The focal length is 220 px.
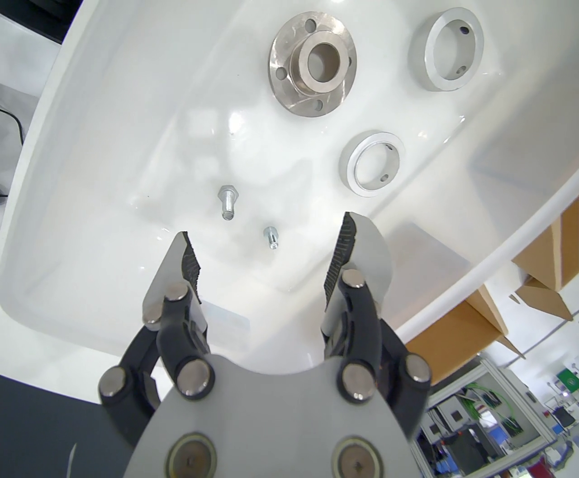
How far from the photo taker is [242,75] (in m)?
0.134

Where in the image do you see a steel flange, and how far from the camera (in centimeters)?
(312, 64), 12.4 centimeters

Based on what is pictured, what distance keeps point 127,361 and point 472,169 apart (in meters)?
0.283

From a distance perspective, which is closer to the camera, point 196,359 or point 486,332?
point 196,359

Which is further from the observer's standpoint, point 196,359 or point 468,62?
point 468,62

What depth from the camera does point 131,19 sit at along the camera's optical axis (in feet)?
0.363

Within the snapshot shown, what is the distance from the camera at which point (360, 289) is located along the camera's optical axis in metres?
0.082

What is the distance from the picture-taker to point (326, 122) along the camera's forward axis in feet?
0.513

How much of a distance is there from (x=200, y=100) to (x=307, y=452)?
0.171 meters

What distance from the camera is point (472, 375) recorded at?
2121 mm

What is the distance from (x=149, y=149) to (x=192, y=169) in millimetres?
30

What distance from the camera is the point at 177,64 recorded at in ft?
0.410

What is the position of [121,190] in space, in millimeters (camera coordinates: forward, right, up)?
(157, -113, 31)

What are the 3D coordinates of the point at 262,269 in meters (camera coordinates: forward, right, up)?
(0.218, -0.015, -0.036)

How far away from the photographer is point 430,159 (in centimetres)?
18.6

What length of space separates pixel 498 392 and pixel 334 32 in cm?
333.5

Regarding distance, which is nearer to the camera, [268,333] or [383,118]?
[383,118]

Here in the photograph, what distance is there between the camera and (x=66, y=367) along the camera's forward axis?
0.249m

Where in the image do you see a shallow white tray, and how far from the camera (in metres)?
(91, 136), 0.136 metres
